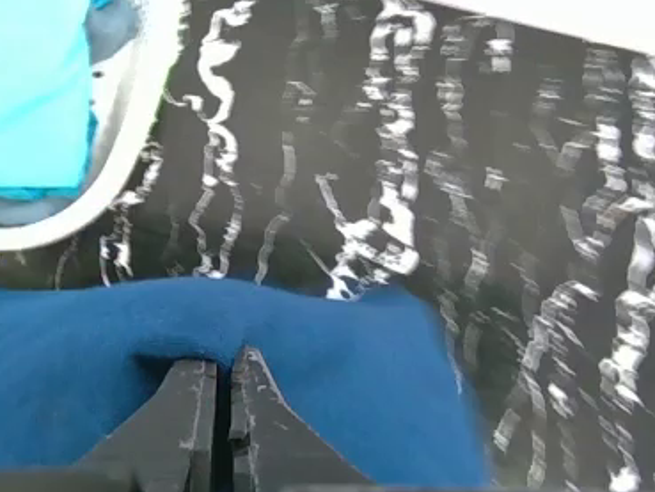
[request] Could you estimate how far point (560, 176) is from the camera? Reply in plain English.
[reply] Relative to the camera, point (560, 176) sits at a depth of 55.8 cm.
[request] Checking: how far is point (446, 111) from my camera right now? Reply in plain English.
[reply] The estimated depth of point (446, 111) from the camera is 54.2 cm.
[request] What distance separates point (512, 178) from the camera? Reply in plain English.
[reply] Point (512, 178) lies at roughly 54.7 cm from the camera.
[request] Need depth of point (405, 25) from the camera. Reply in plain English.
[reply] The distance between the lens and point (405, 25) is 54.6 cm.
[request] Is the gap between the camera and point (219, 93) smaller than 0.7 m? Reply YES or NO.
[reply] YES
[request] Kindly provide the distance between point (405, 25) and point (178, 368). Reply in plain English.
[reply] As the crow flies, point (405, 25) to point (178, 368) is 47.4 cm.
